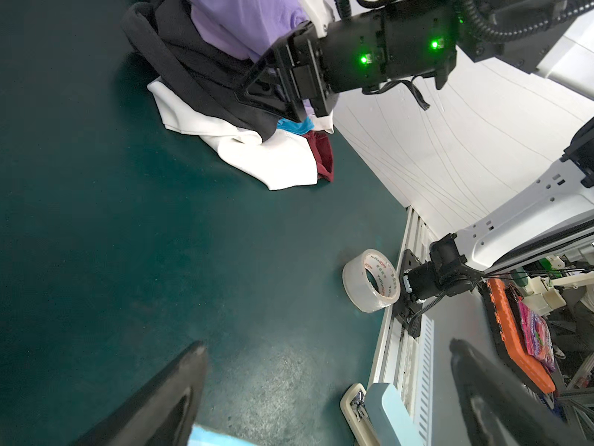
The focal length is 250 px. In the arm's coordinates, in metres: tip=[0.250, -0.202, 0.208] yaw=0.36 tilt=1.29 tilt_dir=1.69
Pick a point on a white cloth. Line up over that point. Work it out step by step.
White cloth: pixel (279, 161)
Where the gripper would land: (174, 419)
Gap right in the image ≈ 0.035 m
Gap up in the image ≈ 0.333 m
Image right, in the arm's axes = (cos(yaw), sin(yaw)) = (cos(0.36), sin(0.36)) = (0.936, 0.352)
Image up, in the arm's axes = (-sin(yaw), cos(yaw)) = (-0.352, 0.936)
Move = gap right · image right + gap up · image up = 0.035 · (0.936, 0.352) + 0.333 · (-0.352, 0.936) = (-0.084, 0.324) m
Target = tip + move = (0.250, -0.202) + (-0.084, 0.324) = (0.166, 0.122) m
Length of the move = √((-0.084)² + 0.324²) = 0.335 m
Already lined up (within 0.02 m)? 0.335 ≥ 0.02, so no
